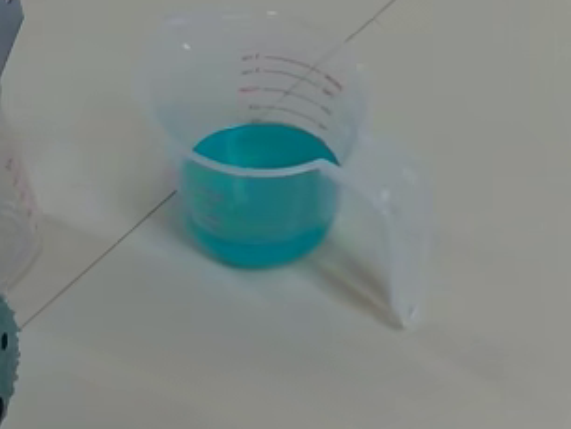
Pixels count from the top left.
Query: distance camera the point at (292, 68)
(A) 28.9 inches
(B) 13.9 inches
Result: B
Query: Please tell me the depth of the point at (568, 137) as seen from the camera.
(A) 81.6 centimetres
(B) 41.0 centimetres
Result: B
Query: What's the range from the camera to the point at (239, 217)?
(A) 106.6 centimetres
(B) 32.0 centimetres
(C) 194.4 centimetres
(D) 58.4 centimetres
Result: B
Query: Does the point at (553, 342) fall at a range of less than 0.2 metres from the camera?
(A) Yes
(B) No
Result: B
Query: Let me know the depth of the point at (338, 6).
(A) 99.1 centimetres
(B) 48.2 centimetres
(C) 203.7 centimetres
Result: B
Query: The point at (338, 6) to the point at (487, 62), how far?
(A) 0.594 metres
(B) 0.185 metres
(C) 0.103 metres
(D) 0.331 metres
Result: C
